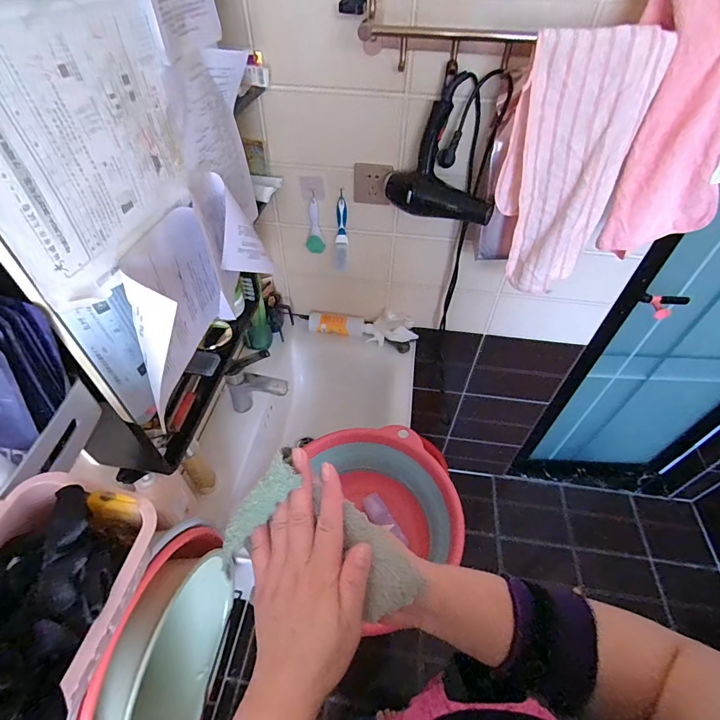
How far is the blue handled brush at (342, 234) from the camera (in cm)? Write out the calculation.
Edge pixels: (341, 190), (341, 269)
Physical span parallel to the image plane ≈ 20.0 cm
Span in the image = 269 - 190 = 79 px
Focal length ≈ 390 px
Depth = focal length × physical span / span in the image = 390 × 20.0 / 79 = 98.7 cm
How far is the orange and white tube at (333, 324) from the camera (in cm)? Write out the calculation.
Edge pixels: (308, 321), (364, 329)
Physical span parallel to the image plane ≈ 17.3 cm
Span in the image = √((364 - 308)² + (329 - 321)²) = 57 px
Depth = focal length × physical span / span in the image = 390 × 17.3 / 57 = 118.4 cm
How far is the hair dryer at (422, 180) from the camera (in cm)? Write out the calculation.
Edge pixels: (464, 71), (463, 222)
Physical span parallel to the image plane ≈ 30.5 cm
Span in the image = √((464 - 463)² + (222 - 71)²) = 151 px
Depth = focal length × physical span / span in the image = 390 × 30.5 / 151 = 78.8 cm
